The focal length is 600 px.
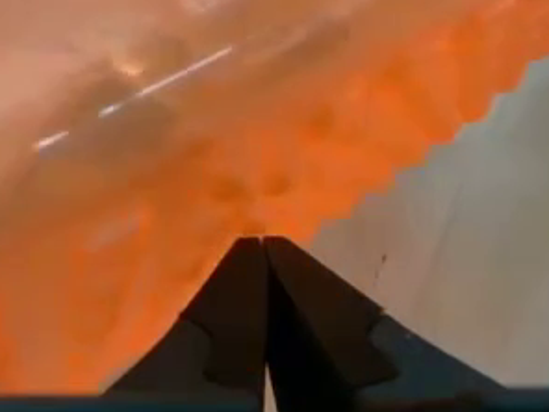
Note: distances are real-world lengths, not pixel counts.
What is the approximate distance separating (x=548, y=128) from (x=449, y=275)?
4.04 inches

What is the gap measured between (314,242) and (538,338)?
79 mm

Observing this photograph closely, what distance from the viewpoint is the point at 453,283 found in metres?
0.220

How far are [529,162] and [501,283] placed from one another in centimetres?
6.8

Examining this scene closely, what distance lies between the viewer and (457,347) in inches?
8.00

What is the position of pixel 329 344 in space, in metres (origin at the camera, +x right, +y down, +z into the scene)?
(0.006, 0.016, 0.074)

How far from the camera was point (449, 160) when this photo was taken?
0.860 feet

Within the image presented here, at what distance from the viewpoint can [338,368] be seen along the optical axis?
0.070 metres

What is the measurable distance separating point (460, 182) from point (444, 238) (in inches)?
1.26

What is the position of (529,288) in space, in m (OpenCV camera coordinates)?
(0.088, 0.028, 0.222)

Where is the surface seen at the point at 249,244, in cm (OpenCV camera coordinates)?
(-0.5, 0.6, 10.5)

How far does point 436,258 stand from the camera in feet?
0.743

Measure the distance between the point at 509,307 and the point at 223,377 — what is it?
0.175 m

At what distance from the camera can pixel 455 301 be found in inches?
8.47

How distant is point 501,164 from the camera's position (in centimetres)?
26.3

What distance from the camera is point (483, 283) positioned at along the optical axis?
0.727ft

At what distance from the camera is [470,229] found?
0.779ft

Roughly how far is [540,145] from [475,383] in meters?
0.232
